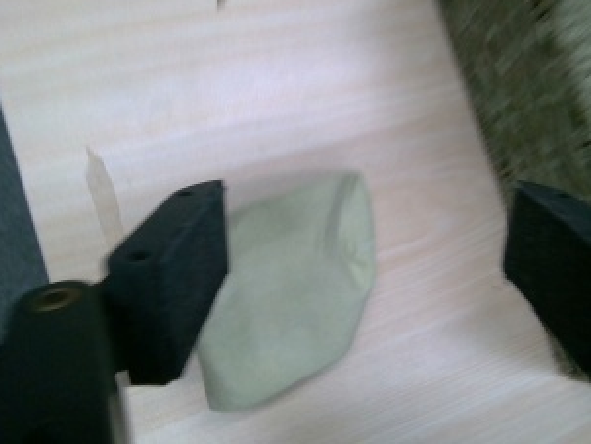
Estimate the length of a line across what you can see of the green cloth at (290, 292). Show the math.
Real size: about 11.1 cm
Edge pixels: (264, 401), (320, 173)
Size in pixels = sqrt((320 - 264)^2 + (401 - 173)^2) = 235 px
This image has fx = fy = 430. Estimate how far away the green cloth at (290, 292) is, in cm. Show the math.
Distance = focal length * real size / size in pixels = 430 * 11.1 / 235 = 20.3 cm
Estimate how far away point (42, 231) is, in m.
0.186
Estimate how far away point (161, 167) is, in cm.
19.9
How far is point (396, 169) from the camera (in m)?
0.223
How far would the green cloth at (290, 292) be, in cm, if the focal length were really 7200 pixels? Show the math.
Distance = focal length * real size / size in pixels = 7200 * 11.1 / 235 = 340.1 cm
